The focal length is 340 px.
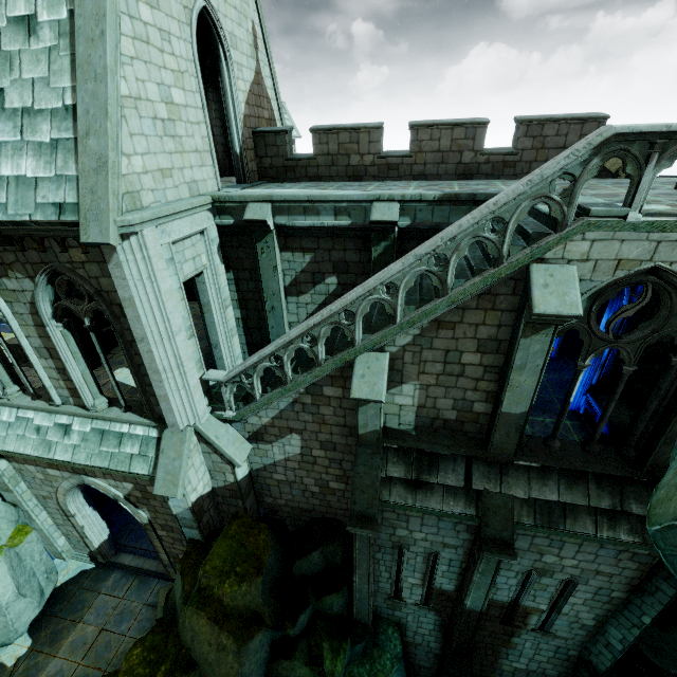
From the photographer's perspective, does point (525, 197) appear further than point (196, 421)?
No

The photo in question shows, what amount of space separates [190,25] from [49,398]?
35.1 ft

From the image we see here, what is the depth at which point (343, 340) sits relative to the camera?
834cm

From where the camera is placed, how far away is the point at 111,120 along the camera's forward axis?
238 inches

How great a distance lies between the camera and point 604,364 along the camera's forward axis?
9.44 m

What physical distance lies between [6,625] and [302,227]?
14849 millimetres

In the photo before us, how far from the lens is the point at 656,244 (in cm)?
549

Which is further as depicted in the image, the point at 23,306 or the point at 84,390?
the point at 84,390

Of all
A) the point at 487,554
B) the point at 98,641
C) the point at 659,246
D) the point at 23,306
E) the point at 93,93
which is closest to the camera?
the point at 659,246

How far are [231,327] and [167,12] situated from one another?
759 centimetres

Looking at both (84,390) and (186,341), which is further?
(84,390)

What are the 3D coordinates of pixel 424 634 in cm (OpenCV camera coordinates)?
(297, 1019, 1166)

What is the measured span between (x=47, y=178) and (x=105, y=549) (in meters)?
13.4

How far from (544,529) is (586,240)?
21.1ft

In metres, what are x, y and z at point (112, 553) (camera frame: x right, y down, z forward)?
(-8.87, 8.46, 13.30)

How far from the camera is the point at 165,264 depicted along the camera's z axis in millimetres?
7426

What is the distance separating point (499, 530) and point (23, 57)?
1385 cm

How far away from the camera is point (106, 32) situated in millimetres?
5855

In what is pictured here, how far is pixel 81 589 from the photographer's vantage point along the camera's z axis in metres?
12.6

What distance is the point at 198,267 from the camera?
9.05m

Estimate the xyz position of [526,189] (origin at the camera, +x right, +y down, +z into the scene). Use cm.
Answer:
(302, -239, 545)

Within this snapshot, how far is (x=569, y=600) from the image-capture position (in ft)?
30.3

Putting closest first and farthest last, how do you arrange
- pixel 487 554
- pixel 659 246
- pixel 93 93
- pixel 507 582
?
pixel 659 246 < pixel 93 93 < pixel 487 554 < pixel 507 582
